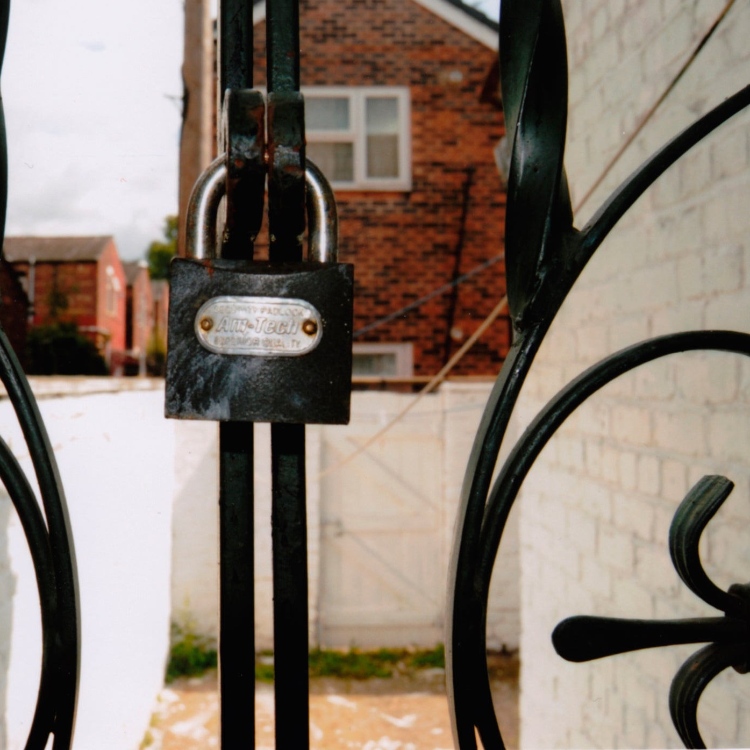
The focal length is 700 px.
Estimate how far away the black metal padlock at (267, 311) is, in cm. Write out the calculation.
Endpoints: (222, 157), (222, 420)
True size ≈ 15.1 cm
Size in the image = 420 - 157 = 263 px
Distance = focal length · true size / size in the image = 700 · 15.1 / 263 = 40.2 cm
